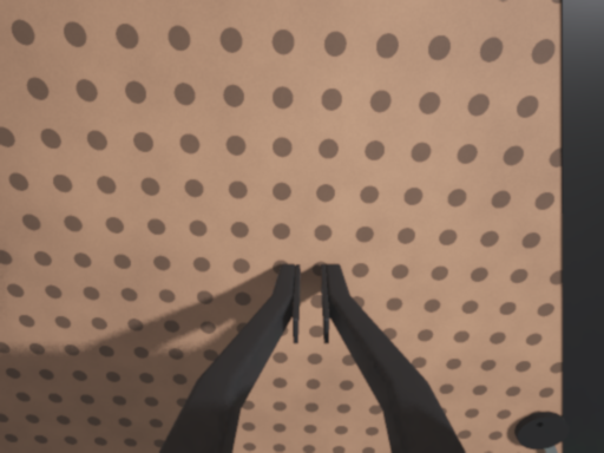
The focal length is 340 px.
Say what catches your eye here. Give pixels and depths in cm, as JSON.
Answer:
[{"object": "key", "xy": [542, 431], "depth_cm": 18.9}]

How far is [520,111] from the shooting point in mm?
125

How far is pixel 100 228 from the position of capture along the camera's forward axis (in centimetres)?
14.6

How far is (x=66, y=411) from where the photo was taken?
0.19m

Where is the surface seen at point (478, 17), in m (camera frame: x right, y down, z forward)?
(0.059, -0.070, 0.113)

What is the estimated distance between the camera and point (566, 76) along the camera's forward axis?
0.12 meters

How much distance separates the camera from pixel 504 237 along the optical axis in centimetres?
14.5

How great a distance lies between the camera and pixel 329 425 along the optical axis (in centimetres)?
19.5

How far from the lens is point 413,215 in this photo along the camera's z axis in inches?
5.58

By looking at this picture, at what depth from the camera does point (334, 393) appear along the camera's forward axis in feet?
0.60
